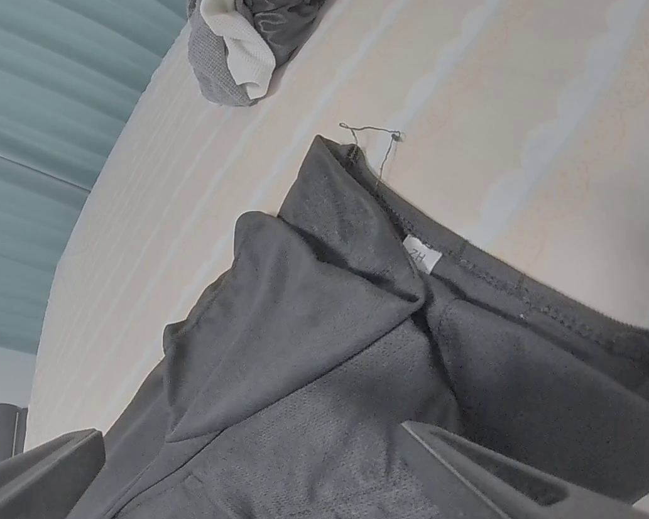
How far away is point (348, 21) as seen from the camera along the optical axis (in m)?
0.246

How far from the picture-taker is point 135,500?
0.199m

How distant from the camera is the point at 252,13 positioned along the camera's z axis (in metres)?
0.256

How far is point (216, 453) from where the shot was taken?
0.532ft

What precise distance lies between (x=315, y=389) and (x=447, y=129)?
5.47 inches

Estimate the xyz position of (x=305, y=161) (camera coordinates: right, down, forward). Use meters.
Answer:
(-0.010, -0.058, 0.191)

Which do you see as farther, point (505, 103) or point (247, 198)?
point (247, 198)

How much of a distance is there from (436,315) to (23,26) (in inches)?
68.81

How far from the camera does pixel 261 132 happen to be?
10.81 inches

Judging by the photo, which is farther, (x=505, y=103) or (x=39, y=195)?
(x=39, y=195)

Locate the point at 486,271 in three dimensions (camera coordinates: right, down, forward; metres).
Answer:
(0.063, 0.004, 0.125)

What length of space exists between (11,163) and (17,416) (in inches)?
72.52

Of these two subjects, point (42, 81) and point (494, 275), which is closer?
point (494, 275)

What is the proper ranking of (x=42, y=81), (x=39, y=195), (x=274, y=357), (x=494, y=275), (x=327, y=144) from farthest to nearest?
1. (x=39, y=195)
2. (x=42, y=81)
3. (x=327, y=144)
4. (x=274, y=357)
5. (x=494, y=275)

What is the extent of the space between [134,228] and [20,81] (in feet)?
4.441

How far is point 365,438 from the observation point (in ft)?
0.385

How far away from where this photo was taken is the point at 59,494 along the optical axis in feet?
0.162

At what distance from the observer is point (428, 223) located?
149mm

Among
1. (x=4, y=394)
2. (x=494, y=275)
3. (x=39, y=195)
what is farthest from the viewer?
(x=4, y=394)

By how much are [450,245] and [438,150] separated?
51 millimetres

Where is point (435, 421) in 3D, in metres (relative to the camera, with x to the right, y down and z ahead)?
(0.041, 0.055, 0.107)

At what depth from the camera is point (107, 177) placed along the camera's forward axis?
906 millimetres

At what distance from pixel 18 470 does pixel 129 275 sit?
40.2 centimetres
